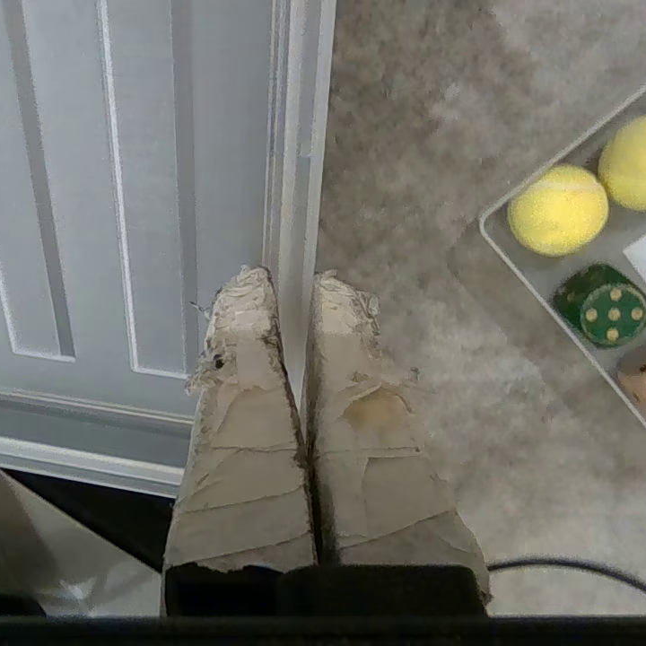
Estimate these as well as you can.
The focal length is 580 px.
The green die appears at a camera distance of 42.0 cm.
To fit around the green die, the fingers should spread 6.1 cm.
